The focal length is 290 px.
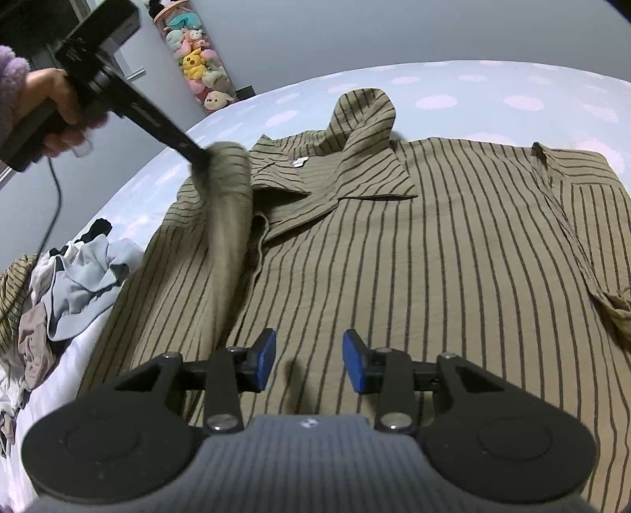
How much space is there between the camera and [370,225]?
235 mm

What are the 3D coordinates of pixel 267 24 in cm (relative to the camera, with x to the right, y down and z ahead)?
(-23.7, -140.8, 127.2)

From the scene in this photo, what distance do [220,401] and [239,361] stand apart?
0.031 metres

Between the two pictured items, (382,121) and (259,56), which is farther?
(259,56)

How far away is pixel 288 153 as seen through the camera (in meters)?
0.384

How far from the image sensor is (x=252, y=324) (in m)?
0.212

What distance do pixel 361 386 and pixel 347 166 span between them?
0.241 m

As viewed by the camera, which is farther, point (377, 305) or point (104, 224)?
point (104, 224)

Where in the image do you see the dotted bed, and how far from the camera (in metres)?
(473, 95), 0.367 metres

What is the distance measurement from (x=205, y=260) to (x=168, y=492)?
0.812 feet

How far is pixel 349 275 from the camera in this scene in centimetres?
20.7

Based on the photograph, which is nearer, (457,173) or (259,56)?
(457,173)

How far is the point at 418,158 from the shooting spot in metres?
0.281

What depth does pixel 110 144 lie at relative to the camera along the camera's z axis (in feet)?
4.311

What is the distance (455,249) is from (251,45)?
192.0 centimetres

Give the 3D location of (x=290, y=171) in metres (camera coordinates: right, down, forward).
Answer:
(-0.022, -0.116, 0.348)

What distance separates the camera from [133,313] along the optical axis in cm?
25.2

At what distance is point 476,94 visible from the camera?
366 mm
